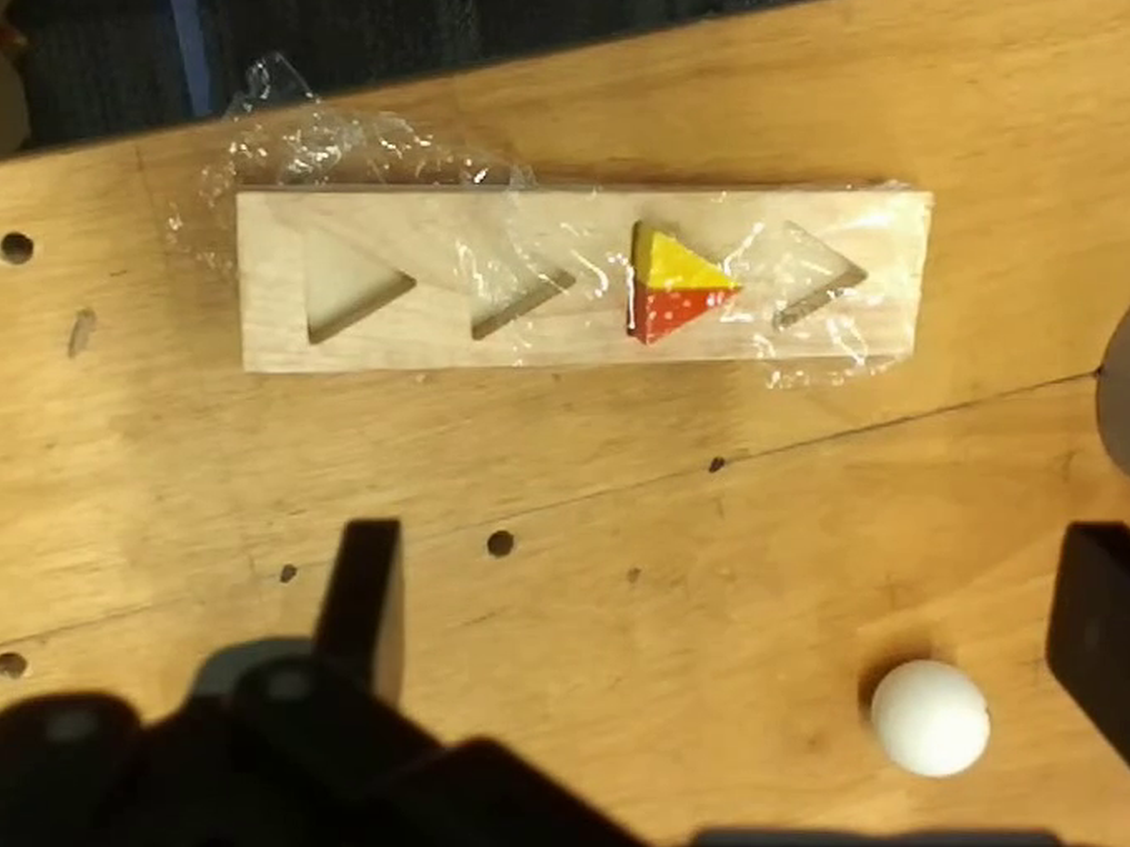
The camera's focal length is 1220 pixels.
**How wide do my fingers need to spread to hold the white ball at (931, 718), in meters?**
~0.038 meters

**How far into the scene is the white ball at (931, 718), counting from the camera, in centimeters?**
~42.1 centimeters

